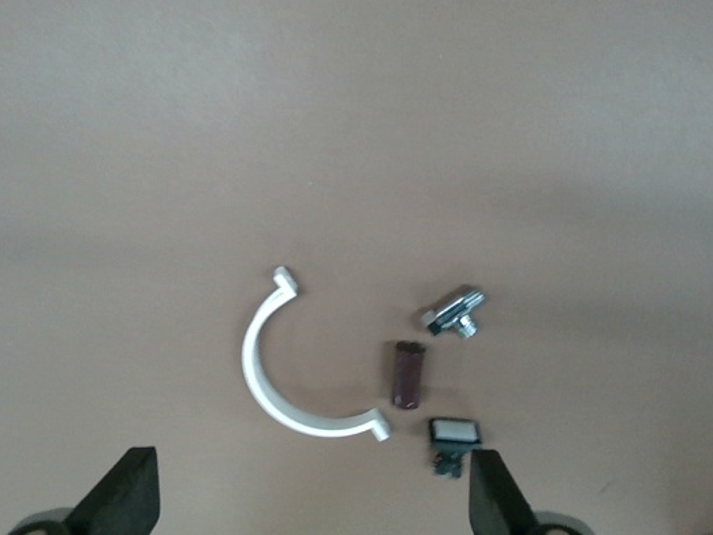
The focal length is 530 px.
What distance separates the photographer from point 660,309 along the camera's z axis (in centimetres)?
50.2

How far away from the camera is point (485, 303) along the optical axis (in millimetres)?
507

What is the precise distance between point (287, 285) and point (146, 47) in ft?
0.790

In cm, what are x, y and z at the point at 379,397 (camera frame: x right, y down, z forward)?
(2.3, 13.3, 53.7)

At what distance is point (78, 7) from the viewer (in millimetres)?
449

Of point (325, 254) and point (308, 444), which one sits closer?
point (325, 254)

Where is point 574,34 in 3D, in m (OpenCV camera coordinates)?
(0.180, -0.193, 0.442)

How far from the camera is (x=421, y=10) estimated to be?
441 millimetres

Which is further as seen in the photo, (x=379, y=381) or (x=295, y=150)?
(x=379, y=381)

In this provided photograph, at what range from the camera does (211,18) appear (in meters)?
0.448

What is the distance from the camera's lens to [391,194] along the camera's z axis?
48.3 centimetres

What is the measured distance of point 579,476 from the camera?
0.554 meters

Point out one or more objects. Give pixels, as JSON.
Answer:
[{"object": "white half-ring", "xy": [261, 389]}]

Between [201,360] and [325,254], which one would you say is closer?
[325,254]

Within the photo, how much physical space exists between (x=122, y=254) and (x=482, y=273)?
34.5cm

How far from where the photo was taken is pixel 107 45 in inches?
17.98

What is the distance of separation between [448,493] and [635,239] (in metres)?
0.321

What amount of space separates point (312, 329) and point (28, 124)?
1.059 feet
